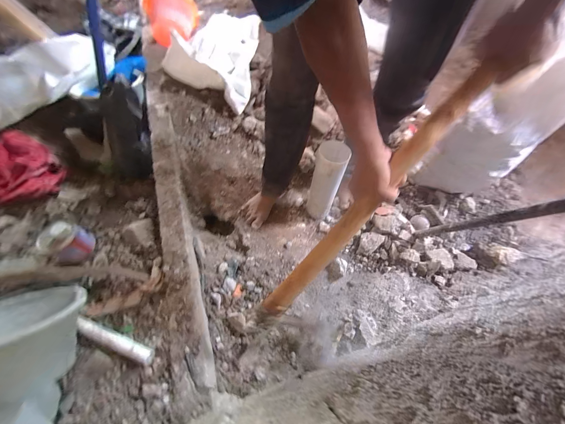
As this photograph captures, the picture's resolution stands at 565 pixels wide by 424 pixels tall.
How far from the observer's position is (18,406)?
46.0 cm

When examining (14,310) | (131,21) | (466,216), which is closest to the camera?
(14,310)

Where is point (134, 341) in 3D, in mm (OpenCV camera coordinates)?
(-379, 332, 623)

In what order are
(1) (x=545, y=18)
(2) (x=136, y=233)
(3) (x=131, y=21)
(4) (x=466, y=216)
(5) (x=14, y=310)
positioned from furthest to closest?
(3) (x=131, y=21)
(4) (x=466, y=216)
(2) (x=136, y=233)
(5) (x=14, y=310)
(1) (x=545, y=18)

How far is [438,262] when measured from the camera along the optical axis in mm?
798

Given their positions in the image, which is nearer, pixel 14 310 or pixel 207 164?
pixel 14 310

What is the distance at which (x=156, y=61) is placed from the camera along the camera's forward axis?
1126 mm

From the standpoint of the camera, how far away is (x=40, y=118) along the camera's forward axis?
93.5 cm

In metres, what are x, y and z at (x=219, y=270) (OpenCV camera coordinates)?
(-0.206, 0.193, 0.798)

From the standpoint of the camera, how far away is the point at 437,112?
40.3 centimetres

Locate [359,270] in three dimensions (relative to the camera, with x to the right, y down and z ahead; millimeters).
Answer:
(262, 199, 830)

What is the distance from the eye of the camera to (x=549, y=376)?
214mm

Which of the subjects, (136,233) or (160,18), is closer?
(136,233)

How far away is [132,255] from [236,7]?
4.423 ft

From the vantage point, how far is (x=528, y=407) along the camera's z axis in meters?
0.18

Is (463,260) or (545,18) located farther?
(463,260)

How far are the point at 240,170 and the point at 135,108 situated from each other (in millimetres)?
402

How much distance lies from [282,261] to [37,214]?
0.80 m

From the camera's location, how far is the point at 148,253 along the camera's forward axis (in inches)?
29.87

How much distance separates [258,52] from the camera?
1.05 metres

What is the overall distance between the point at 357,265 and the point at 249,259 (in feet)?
1.20

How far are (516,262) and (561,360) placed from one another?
2.556ft

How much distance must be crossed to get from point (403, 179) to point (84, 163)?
1.12 m
